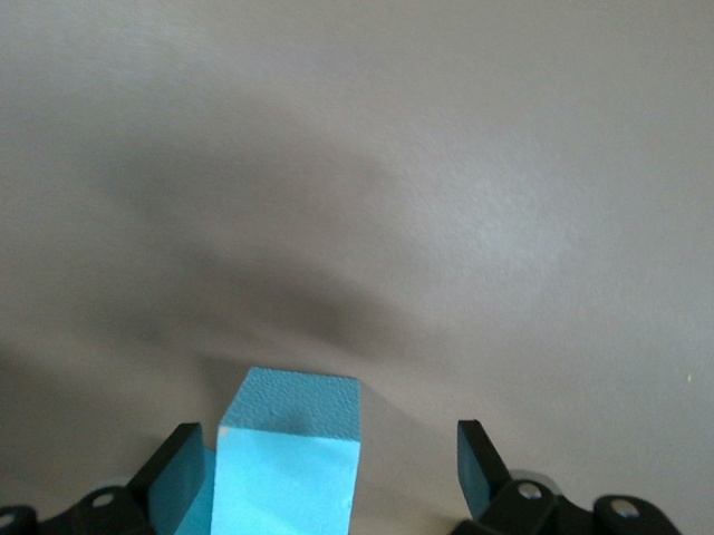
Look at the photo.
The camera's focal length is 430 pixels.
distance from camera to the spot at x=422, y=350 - 0.230 m
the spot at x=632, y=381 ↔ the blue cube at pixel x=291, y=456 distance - 0.187 m
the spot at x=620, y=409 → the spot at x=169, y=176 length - 0.271 m
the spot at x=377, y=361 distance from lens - 0.232 m
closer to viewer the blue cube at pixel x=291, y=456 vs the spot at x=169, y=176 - the blue cube at pixel x=291, y=456
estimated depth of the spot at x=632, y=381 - 0.235 m
